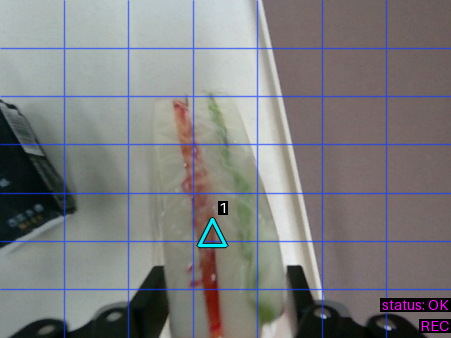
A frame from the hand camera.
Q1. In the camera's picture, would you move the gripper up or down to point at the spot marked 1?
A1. up

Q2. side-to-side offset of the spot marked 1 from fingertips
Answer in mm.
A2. left 5

